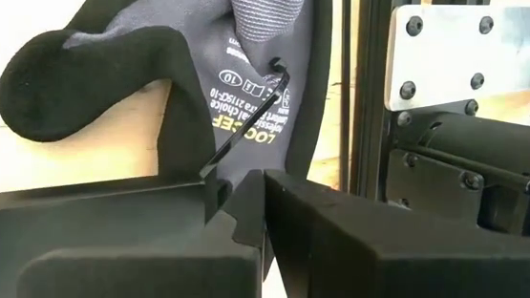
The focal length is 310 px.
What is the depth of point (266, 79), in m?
0.136
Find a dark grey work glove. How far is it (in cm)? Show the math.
Location: (188, 19)
Opposite edges: (6, 68), (328, 68)
Span in pixels = 328 − 6 = 322 px
Actual span ≈ 13.0 cm
Depth = focal length × actual span / span in pixels = 310 × 13.0 / 322 = 12.5 cm
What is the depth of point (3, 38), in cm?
10.6
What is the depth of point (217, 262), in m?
0.034
